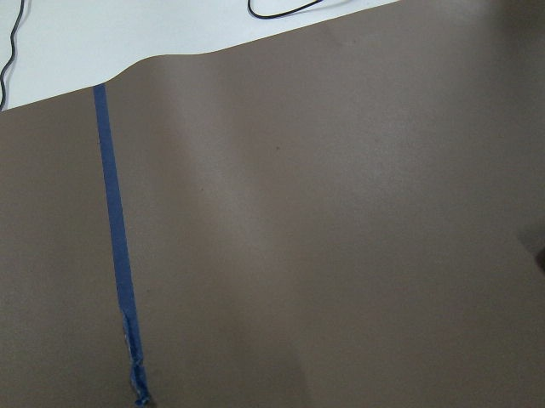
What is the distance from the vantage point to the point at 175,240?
0.26m

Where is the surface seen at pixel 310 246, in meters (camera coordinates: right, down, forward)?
(0.024, 0.026, 0.251)

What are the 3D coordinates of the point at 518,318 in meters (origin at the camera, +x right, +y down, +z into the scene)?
(0.137, 0.063, 0.221)

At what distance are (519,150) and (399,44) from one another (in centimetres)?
12.9

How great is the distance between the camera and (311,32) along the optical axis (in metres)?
0.34

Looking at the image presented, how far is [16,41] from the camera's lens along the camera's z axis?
0.54m

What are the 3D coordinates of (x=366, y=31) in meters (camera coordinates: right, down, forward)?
(0.080, -0.150, 0.340)

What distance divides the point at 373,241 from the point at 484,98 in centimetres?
14.8

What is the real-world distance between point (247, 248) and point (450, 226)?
12.9cm

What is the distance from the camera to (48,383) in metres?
0.22

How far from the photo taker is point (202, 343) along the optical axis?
228mm

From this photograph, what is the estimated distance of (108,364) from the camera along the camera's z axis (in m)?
0.23

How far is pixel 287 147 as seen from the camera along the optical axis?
11.38 inches

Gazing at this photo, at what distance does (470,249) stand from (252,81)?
0.20 m

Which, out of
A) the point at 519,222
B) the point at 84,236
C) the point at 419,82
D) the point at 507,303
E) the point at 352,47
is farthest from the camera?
the point at 352,47

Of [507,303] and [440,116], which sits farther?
[440,116]

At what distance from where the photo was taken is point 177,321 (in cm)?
23.5

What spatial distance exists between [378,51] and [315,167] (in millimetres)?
125

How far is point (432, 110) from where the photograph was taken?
0.29 m

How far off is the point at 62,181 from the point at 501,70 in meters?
0.34

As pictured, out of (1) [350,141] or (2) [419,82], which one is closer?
(1) [350,141]

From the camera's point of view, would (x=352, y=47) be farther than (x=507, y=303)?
Yes

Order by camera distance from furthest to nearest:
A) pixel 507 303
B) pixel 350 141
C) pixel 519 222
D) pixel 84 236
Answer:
pixel 350 141 → pixel 84 236 → pixel 519 222 → pixel 507 303
